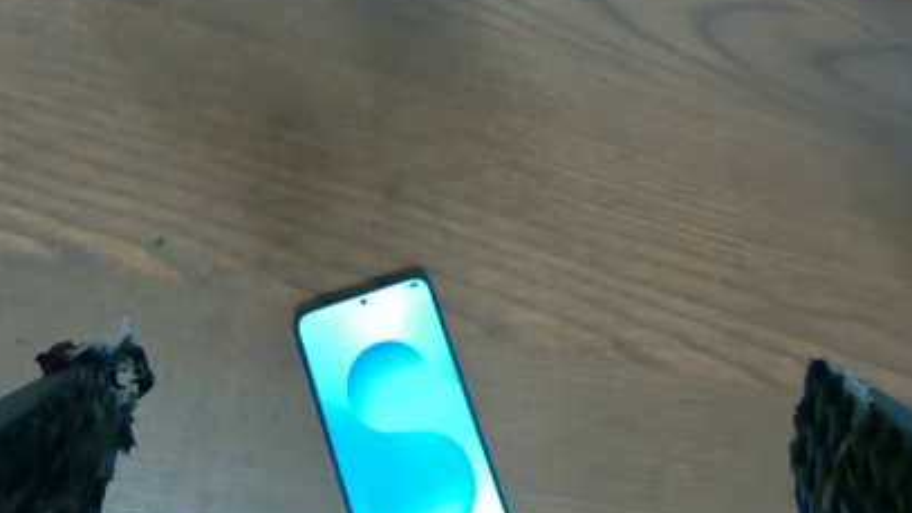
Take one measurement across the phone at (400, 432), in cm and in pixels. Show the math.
Actual span ≈ 7.4 cm
Endpoints: (332, 455), (470, 409)
Span in the image = √((470 - 332)² + (455 - 409)²) = 145 px
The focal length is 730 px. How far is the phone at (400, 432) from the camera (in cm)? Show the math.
Distance from the camera = focal length · actual span / span in the image = 730 · 7.4 / 145 = 37.3 cm
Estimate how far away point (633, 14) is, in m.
0.514
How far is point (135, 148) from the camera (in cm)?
38.4
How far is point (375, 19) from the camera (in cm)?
45.1
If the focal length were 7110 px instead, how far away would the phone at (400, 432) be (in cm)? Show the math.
Distance from the camera = focal length · actual span / span in the image = 7110 · 7.4 / 145 = 362.9 cm
